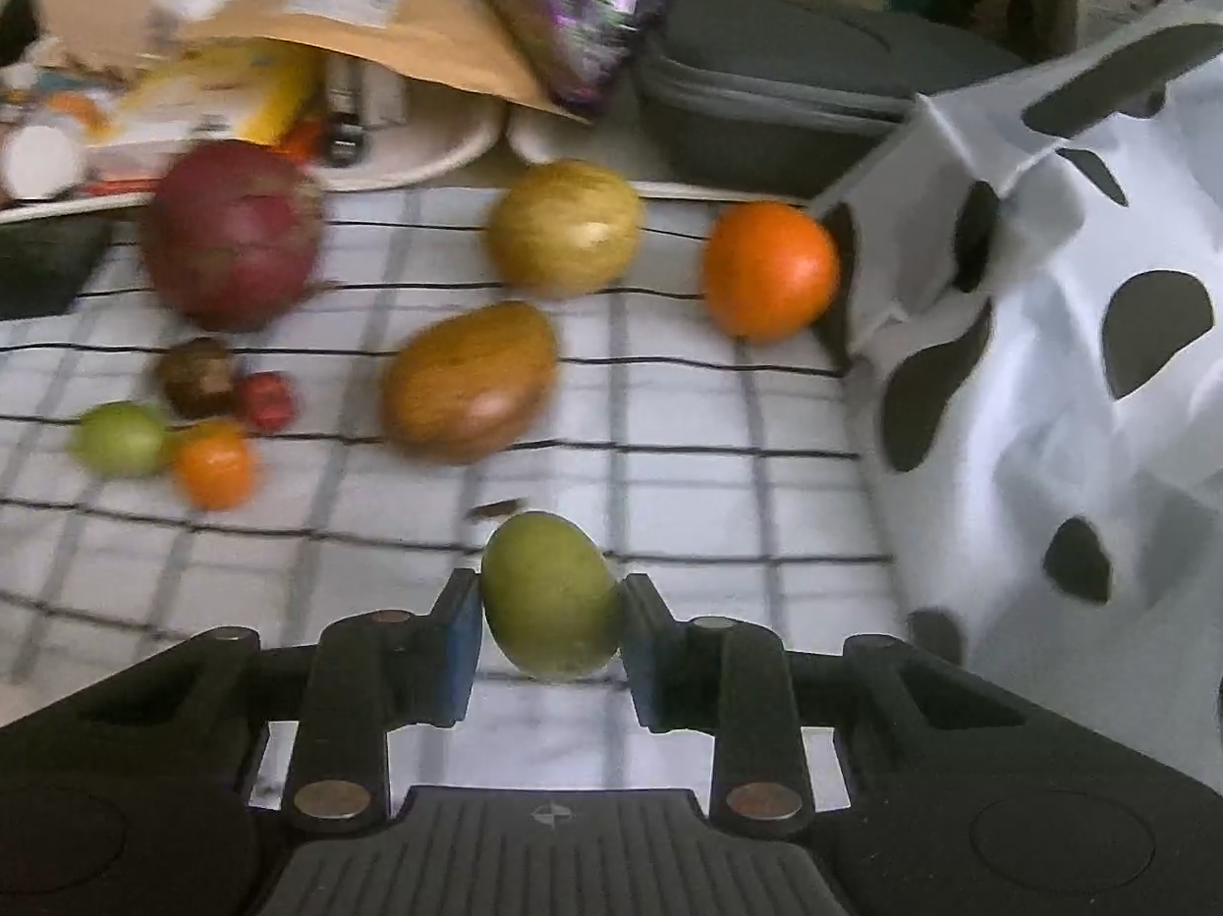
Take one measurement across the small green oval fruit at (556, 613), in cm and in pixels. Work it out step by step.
True size ≈ 3.3 cm
Edges: (520, 515), (579, 677)
Size in pixels = sqrt((579 - 520)^2 + (677 - 515)^2) = 172 px
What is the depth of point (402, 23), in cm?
32.0
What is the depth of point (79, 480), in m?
0.231
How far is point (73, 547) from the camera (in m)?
0.212
